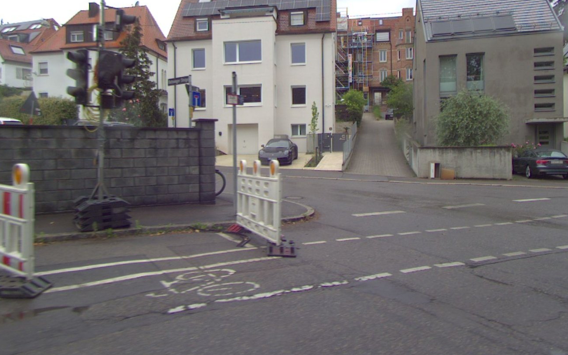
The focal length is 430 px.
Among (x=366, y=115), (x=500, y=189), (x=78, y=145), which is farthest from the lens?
(x=366, y=115)

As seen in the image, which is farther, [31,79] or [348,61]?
[348,61]

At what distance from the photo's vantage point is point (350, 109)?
141 ft

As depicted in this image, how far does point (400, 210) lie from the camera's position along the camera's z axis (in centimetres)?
1032

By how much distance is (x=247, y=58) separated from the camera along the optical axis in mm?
30518

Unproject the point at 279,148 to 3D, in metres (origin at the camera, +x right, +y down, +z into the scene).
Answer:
(-0.26, -1.54, 23.61)

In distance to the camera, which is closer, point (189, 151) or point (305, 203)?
point (189, 151)

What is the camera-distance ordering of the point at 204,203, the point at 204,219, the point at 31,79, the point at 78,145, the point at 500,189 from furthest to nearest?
the point at 31,79 > the point at 500,189 > the point at 204,203 > the point at 78,145 > the point at 204,219

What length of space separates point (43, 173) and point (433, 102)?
24959 mm

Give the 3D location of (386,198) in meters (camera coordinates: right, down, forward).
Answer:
(2.88, 0.55, 12.30)

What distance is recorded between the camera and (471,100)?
2359 cm

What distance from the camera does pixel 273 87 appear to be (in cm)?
3158

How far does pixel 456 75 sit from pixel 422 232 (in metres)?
22.9

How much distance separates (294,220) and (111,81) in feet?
14.1

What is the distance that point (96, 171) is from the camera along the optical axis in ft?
24.5

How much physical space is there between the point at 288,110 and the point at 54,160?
2405cm

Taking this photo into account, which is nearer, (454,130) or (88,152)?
(88,152)

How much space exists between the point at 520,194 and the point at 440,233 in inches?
296

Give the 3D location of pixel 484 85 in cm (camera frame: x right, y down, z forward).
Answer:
(1271, -562, 2734)

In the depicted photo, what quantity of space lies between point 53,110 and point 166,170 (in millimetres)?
26092

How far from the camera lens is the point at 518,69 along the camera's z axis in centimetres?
2676

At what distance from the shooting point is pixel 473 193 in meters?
13.7

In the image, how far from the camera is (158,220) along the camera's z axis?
25.4ft
